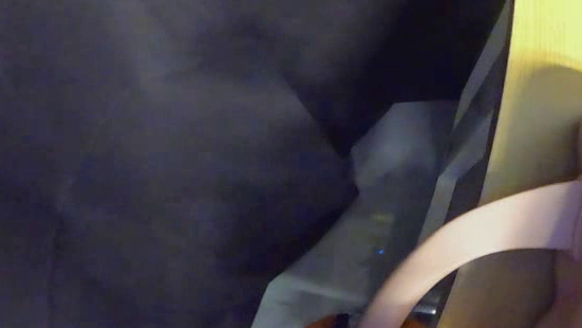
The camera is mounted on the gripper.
point column 180, row 117 depth from viewpoint: 34.1 cm
sensor-to-point column 542, row 289 distance: 11.9 cm
point column 413, row 171 camera range: 85.6 cm
